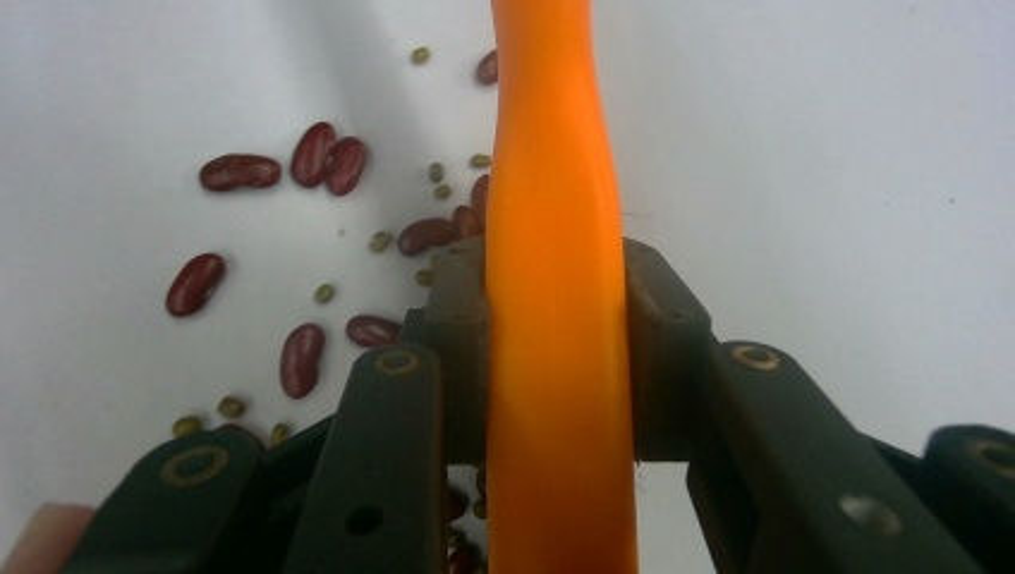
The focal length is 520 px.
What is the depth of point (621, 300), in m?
0.077
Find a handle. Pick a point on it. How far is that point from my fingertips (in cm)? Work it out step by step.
Where the fingertips would meet: pixel (547, 317), depth ≈ 11.2 cm
Handle: pixel (556, 240), depth ≈ 7.3 cm
Forward = object depth - fingertip depth = 7.3 - 11.2 = -3.9 cm
Right of the fingertips ≈ -0.2 cm
Down from the fingertips ≈ -1.3 cm
Total distance = sqrt(forward^2 + right^2 + down^2) = sqrt((-3.9)^2 + (-0.2)^2 + (-1.3)^2) = 4.1 cm
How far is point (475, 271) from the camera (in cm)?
8.6
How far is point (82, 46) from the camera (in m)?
0.119
